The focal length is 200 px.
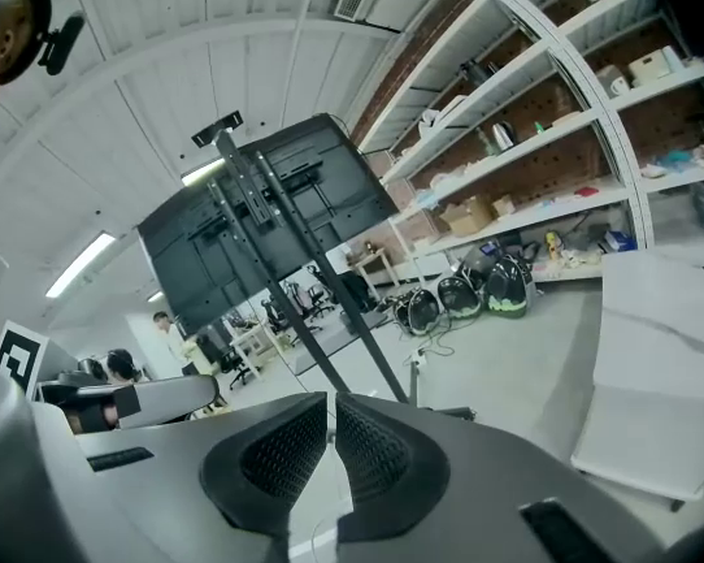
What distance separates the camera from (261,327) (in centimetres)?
262.1

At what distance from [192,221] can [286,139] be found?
1.948 ft

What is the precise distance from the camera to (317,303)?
466.4cm

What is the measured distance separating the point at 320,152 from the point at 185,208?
2.311 feet

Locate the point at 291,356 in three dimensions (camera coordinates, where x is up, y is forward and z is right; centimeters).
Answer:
(-120.8, 292.3, -95.8)

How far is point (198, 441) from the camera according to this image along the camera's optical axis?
0.05 meters

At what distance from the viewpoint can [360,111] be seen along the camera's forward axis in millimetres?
2242

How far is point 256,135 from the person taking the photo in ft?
6.69

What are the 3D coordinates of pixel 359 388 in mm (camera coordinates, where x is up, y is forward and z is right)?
(-833, 1423, 67)

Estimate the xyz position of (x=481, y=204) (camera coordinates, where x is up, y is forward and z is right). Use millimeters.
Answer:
(617, 1406, 1037)

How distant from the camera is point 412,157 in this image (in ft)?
5.17

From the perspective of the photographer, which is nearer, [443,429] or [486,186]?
[443,429]

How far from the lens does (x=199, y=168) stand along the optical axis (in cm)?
152.9

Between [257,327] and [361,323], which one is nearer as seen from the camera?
[361,323]

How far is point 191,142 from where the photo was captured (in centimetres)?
145.9

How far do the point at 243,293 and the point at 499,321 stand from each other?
1640 millimetres

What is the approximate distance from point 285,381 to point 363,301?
1564mm

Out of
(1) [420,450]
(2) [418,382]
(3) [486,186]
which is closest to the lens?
(1) [420,450]

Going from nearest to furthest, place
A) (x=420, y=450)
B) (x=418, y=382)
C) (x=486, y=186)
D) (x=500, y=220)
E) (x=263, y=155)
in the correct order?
1. (x=420, y=450)
2. (x=263, y=155)
3. (x=418, y=382)
4. (x=500, y=220)
5. (x=486, y=186)

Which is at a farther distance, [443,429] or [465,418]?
[465,418]

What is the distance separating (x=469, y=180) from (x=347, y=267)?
6.485 feet

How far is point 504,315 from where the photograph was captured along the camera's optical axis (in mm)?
1245

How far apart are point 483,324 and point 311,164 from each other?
1.54 m
